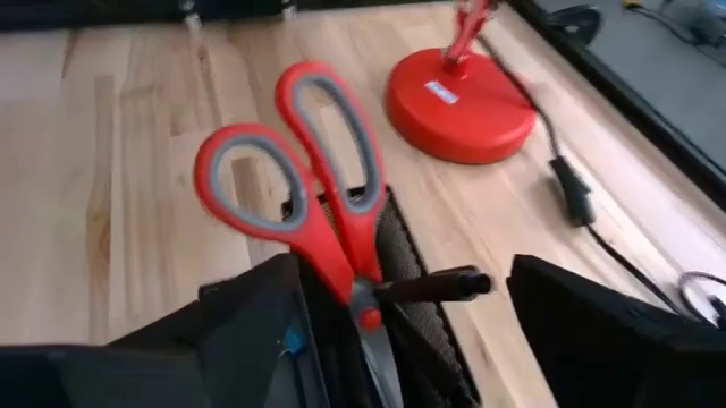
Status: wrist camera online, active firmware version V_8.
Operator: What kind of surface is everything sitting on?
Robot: Everything is on a light-coloured wooden tabletop.
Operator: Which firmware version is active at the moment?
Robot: The active firmware version is V_8.
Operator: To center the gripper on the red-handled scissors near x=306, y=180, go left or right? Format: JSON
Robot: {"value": "left"}
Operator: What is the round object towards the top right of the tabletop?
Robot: It looks like the round red base of a desk lamp.
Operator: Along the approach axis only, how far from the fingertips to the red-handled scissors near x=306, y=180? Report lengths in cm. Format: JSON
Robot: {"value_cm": 4.6}
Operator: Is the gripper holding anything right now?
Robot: No, its black jaws look open and don't seem to be holding anything.
